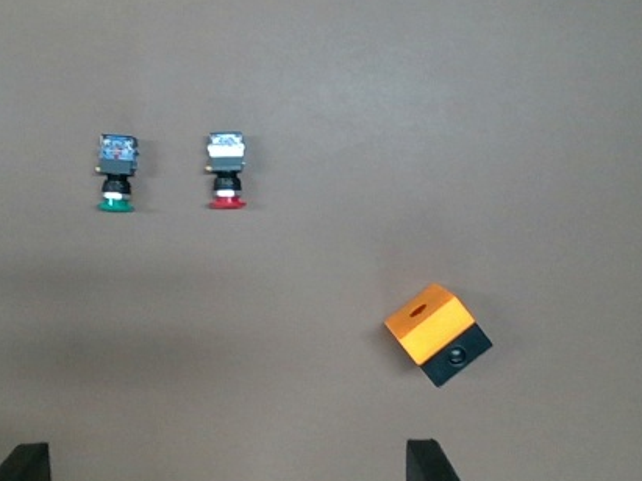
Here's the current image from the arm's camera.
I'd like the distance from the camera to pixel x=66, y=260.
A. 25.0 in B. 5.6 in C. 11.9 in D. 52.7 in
A
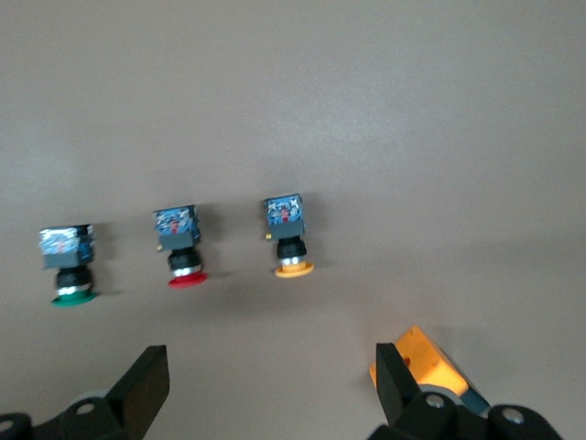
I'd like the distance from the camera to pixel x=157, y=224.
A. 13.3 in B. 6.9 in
A
